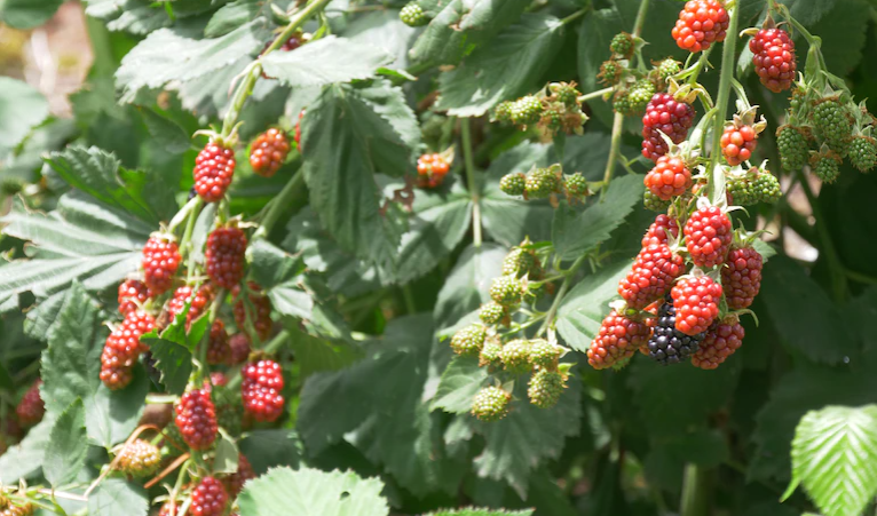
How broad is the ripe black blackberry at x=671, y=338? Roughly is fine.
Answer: 2 cm
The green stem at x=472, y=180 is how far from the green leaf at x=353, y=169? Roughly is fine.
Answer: 7 cm
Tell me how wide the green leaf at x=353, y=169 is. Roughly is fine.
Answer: 4 cm
